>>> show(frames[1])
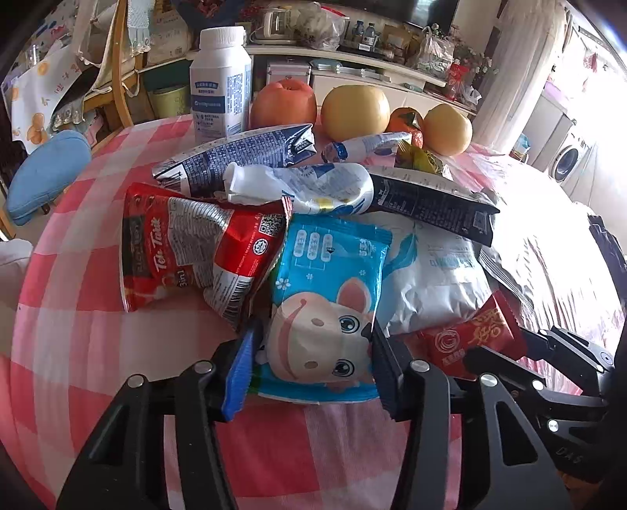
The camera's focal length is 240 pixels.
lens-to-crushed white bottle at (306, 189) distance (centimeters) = 14
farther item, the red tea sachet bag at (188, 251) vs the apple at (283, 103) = apple
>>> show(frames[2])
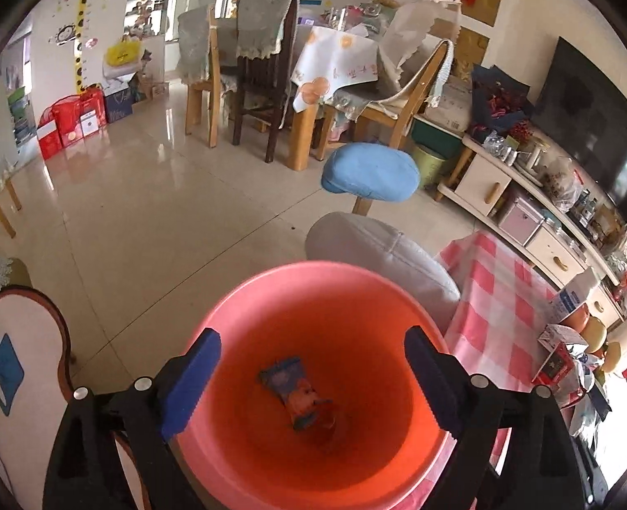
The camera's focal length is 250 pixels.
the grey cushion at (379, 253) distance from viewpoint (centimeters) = 33
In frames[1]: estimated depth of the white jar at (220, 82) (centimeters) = 15
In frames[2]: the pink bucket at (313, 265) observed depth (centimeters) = 22
